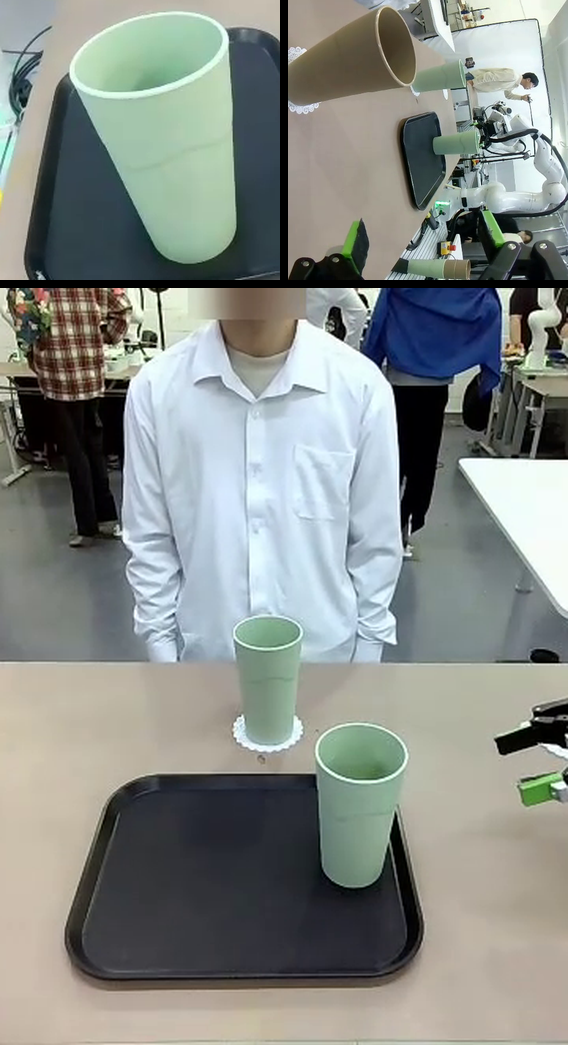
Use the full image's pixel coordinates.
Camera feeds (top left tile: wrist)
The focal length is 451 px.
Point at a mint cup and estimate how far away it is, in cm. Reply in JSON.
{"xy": [161, 142], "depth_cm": 22.7}
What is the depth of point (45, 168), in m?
0.415
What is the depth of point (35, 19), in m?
2.846
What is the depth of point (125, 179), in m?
0.268
